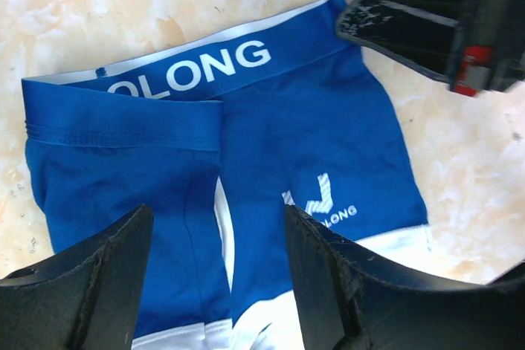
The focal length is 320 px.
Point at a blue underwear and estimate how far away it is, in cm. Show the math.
Position in the image: (254, 106)
Edges: (48, 224), (398, 127)
Size in pixels = sqrt((398 - 48)^2 + (224 - 127)^2) = 363 px
Actual size: about 22.8 cm
Depth = focal length * actual size / size in pixels = 320 * 22.8 / 363 = 20.1 cm
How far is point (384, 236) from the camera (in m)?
0.225
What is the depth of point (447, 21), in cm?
13.6
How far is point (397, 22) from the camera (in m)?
0.156
